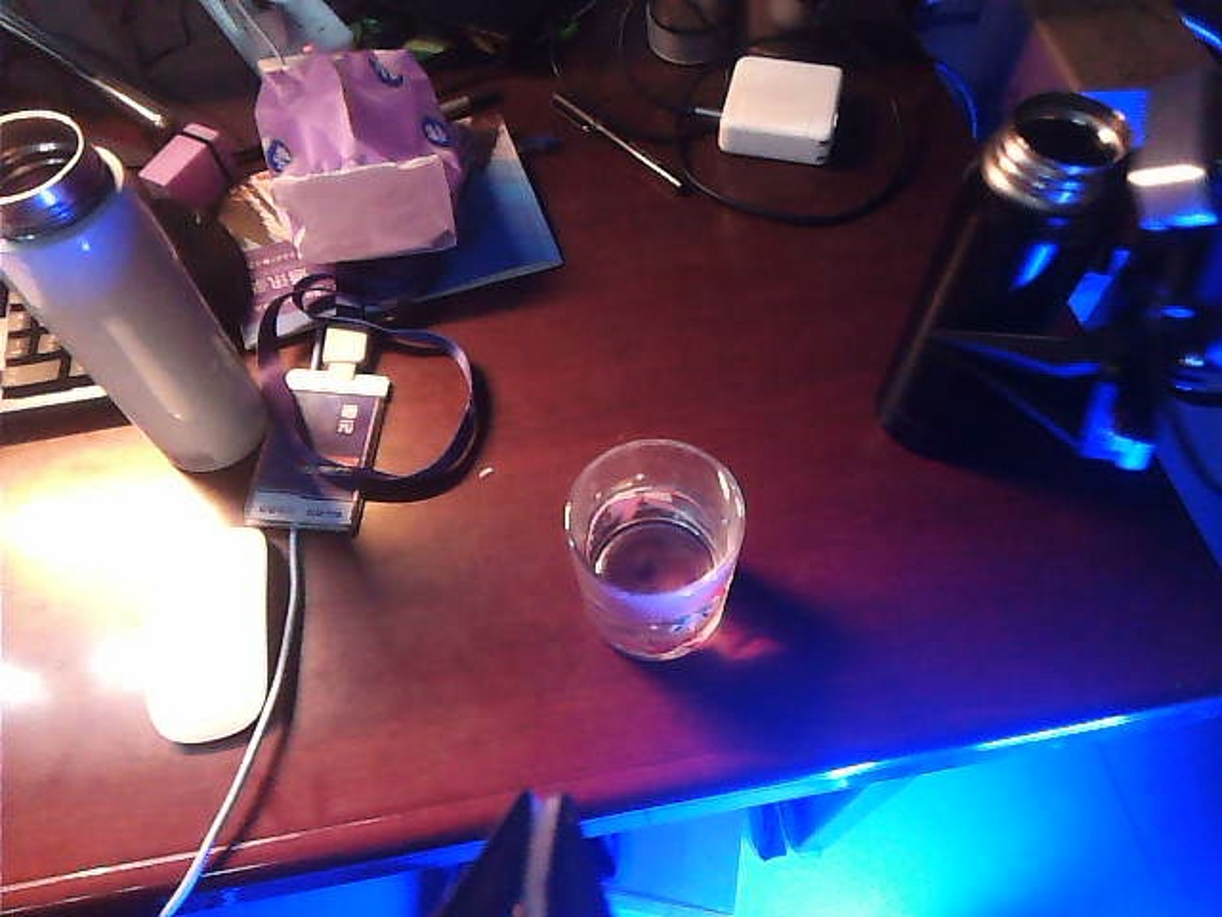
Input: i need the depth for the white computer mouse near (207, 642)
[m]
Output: Looks like 0.442 meters.
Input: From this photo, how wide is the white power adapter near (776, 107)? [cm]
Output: Best guess: 7.8 centimeters.
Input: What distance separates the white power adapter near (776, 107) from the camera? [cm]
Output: 61.0 centimeters.
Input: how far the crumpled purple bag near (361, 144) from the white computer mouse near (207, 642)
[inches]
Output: About 11.4 inches, straight-line.
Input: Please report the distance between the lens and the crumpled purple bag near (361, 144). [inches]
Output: Somewhere near 20.0 inches.
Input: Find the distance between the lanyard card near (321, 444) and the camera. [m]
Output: Estimated at 0.504 meters.
